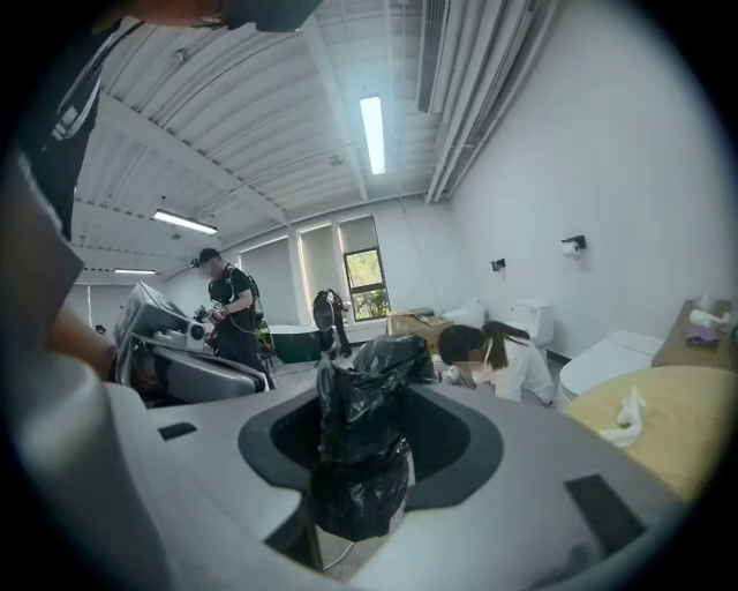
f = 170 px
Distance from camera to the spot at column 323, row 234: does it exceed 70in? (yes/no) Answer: Yes
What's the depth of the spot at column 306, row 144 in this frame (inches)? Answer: I'd estimate 57.2in.
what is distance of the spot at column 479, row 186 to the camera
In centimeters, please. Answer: Maybe 172.5cm.
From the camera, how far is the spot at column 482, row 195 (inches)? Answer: The depth is 68.0in.
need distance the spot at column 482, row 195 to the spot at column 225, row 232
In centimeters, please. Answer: Around 429.3cm.
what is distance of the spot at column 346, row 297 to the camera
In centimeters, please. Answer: It's roughly 301.1cm from the lens.
